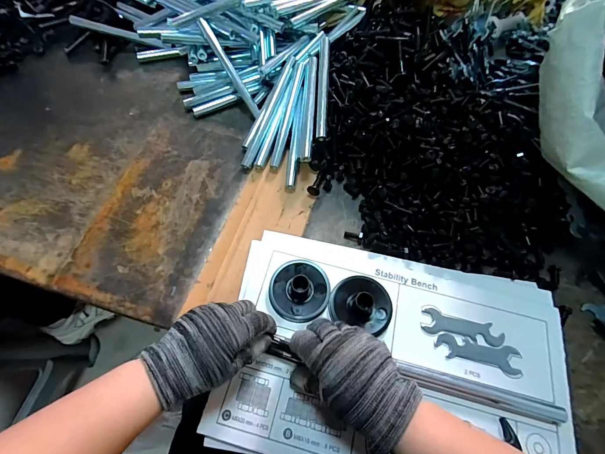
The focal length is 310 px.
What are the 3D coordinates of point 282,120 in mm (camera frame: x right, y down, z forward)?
(-31, -163, 479)

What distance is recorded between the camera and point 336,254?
1.311 ft

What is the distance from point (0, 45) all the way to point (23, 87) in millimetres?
110

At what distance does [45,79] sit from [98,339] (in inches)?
32.55

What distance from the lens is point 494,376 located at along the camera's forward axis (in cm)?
34.1

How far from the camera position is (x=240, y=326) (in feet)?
0.950

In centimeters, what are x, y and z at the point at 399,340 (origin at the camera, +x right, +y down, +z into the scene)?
(11.0, 12.9, 35.5)

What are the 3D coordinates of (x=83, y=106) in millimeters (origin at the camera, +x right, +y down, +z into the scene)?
(-371, -204, 530)

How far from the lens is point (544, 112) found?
14.98 inches

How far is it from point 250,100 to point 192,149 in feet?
0.400

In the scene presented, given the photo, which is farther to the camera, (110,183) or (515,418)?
(110,183)

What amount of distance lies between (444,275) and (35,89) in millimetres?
737

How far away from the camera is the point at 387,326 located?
0.360 meters

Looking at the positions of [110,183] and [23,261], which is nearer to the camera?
[23,261]

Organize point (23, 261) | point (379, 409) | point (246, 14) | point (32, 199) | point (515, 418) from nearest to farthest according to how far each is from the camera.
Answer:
point (379, 409), point (515, 418), point (23, 261), point (32, 199), point (246, 14)

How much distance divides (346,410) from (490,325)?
21.6 cm

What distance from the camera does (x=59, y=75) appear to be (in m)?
0.569

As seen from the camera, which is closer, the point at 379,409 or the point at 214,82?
the point at 379,409

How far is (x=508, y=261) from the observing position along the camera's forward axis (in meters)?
0.403

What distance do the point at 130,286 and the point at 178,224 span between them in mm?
97

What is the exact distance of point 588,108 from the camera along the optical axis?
33.3 cm

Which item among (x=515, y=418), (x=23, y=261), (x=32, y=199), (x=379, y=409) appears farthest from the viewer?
(x=32, y=199)

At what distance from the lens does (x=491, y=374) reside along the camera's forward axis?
13.51 inches
